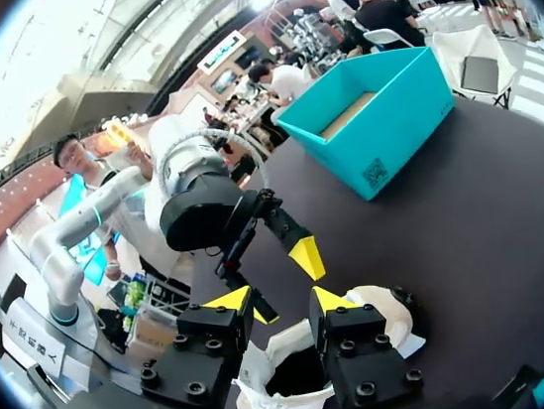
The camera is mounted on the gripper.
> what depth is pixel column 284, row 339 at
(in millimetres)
Pixel column 284, row 339 sits about 181mm away.
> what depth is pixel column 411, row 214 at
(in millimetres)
Pixel column 411, row 214 sits about 260mm away.
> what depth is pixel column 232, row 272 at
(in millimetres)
Pixel column 232, row 272 sits about 253mm away.
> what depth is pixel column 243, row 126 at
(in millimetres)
Pixel column 243, row 126 sits about 2408mm away.
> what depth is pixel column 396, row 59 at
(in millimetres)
Pixel column 396, row 59 sits about 311mm away.
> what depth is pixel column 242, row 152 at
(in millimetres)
Pixel column 242, row 152 sits about 2619mm away.
